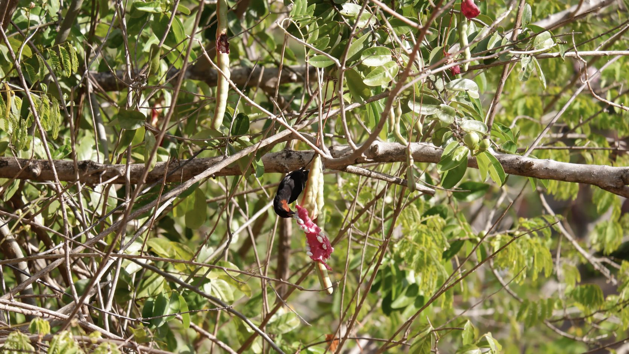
1. What's the actual width across the pink seed pod at (314, 238) in m? Use a full sentence.
The physical width of the pink seed pod at (314, 238) comes out to 0.03 metres.
2. Does the seed pod at (314, 189) measure less than 0.07 metres from side to side? Write 1 for yes and 0 for no.
1
3. Tell me how long the seed pod at (314, 189) is, end to end. (Unit: m) Use a full sentence.
Tip to tip, the seed pod at (314, 189) measures about 0.10 metres.
4. Give me the range from the camera to the bird perched on branch at (289, 192). (Unit: m) Use a full sentence.
The bird perched on branch at (289, 192) lies at roughly 1.29 metres from the camera.
5. What is the distance between the camera and the seed pod at (314, 189) in m? Use a full sentence.
The seed pod at (314, 189) sits 1.26 metres from the camera.
6. How long is the pink seed pod at (314, 238) in m? Use a full sentence.
Tip to tip, the pink seed pod at (314, 238) measures about 0.11 metres.
